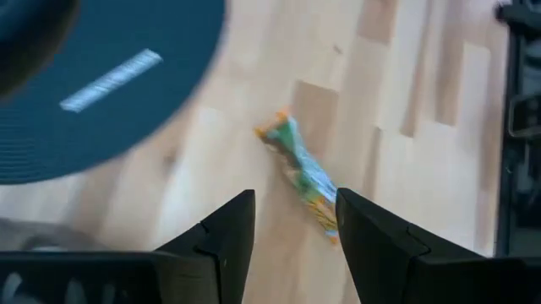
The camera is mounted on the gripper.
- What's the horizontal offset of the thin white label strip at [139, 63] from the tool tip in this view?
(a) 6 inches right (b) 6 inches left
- b
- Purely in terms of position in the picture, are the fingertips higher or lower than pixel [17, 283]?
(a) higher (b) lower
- a
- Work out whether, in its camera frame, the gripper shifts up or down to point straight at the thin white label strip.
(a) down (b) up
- b
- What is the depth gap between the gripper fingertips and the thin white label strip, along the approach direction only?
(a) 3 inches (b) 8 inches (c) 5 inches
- b
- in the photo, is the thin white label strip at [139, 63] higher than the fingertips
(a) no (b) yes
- b
